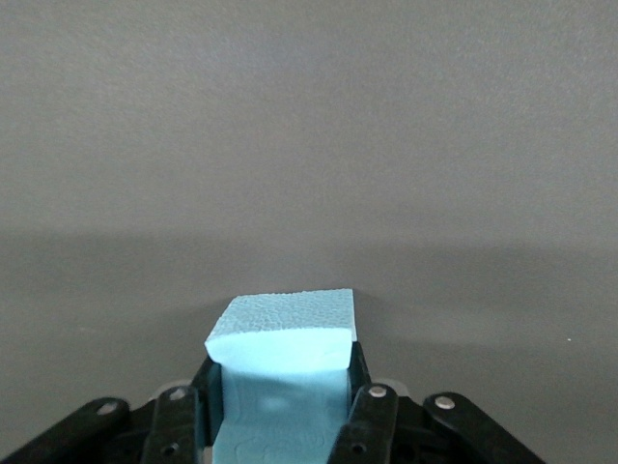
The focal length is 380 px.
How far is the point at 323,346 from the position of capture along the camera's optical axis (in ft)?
0.438

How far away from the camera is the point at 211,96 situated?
17.6cm

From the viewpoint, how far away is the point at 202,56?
0.173 meters

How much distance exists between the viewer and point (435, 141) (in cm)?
17.6

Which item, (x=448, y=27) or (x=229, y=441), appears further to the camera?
(x=448, y=27)

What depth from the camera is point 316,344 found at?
5.26 inches

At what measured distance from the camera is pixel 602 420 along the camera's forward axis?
0.201 metres

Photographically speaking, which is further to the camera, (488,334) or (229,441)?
(488,334)

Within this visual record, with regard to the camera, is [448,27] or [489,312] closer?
[448,27]

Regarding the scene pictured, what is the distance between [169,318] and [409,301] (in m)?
0.126

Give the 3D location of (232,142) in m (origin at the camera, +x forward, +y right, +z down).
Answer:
(0.180, -0.038, -0.045)

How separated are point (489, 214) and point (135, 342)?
0.640 feet

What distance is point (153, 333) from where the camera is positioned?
0.656ft

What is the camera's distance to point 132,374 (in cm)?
20.5

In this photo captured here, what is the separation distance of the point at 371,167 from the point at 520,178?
0.236 feet

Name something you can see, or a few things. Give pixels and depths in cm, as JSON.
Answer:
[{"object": "light blue block", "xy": [282, 353], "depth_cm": 13.4}]

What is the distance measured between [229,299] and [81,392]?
10.3 centimetres

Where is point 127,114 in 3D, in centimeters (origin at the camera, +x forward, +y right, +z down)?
(17.9, -8.9, -5.9)
